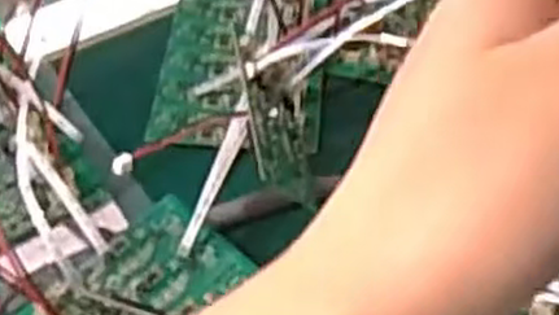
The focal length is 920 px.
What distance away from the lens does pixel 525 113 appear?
0.16m

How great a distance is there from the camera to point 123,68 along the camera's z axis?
484mm

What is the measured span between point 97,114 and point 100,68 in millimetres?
35

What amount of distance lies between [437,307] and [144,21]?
1.232 ft

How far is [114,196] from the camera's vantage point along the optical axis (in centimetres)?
42.8

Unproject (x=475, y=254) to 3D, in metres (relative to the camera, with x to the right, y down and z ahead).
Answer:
(0.032, 0.016, 0.160)

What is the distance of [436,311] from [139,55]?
1.164ft

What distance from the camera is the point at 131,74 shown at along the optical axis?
481 millimetres

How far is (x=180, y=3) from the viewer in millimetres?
512

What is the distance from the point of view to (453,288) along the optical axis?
0.16m

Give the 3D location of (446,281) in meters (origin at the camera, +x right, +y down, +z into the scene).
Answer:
(0.027, 0.020, 0.160)

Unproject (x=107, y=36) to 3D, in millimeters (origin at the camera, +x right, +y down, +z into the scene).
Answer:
(-95, -66, 494)

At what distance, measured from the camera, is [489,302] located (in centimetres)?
16.5

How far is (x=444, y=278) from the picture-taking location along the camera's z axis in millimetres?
159

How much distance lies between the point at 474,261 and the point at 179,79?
0.33 meters

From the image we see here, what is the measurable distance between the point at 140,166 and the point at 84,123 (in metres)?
0.04

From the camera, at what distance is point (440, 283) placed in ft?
0.52
